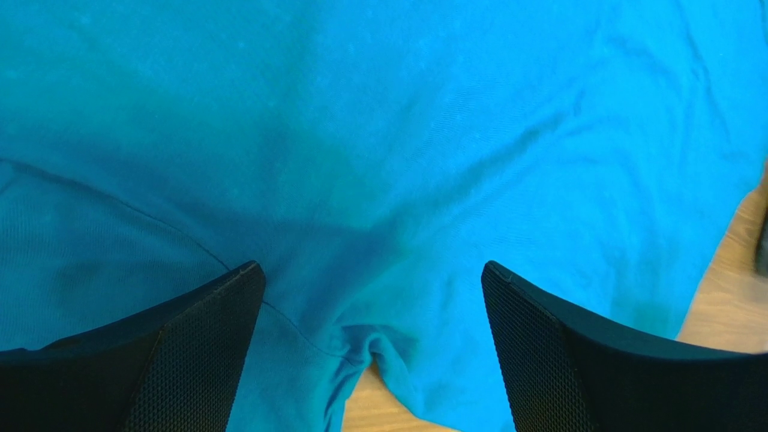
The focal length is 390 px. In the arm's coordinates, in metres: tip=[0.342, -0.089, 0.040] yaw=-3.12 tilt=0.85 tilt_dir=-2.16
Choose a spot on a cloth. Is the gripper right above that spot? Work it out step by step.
Cloth: pixel (372, 144)
Going straight down, the gripper lands at: (338, 253)
Offset right in the image ≈ 0.016 m
Offset up in the image ≈ 0.047 m
Image right, in the arm's axes = (cos(yaw), sin(yaw)) = (cos(-3.12), sin(-3.12)) = (-1.000, -0.022)
Image up, in the arm's axes = (-sin(yaw), cos(yaw)) = (0.022, -1.000)
Move = offset right · image right + offset up · image up = 0.016 · (-1.000, -0.022) + 0.047 · (0.022, -1.000) = (-0.015, -0.047) m
Goal = tip + move = (0.342, -0.089) + (-0.015, -0.047) = (0.327, -0.136) m
Distance to move = √((-0.015)² + (-0.047)²) = 0.049 m
Lined up (within 0.02 m)? 0.049 ≥ 0.02, so no
